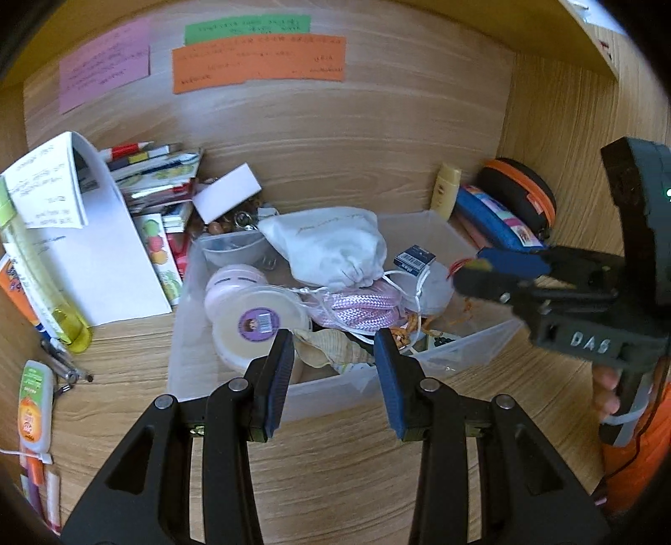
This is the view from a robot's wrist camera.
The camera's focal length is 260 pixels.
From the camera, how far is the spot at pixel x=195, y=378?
13 centimetres, roughly.

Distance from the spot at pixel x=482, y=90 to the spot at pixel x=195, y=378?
Roughly 52 centimetres in a straight line.

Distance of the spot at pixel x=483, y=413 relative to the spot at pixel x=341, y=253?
Estimated: 14 centimetres.

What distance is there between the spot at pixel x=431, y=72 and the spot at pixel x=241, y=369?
roughly 42 centimetres

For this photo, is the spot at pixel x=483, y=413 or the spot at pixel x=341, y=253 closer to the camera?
The spot at pixel x=483, y=413, it seems.

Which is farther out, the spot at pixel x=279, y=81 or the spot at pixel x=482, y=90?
That's the spot at pixel x=482, y=90.

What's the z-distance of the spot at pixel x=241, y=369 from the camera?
The depth is 14 centimetres.

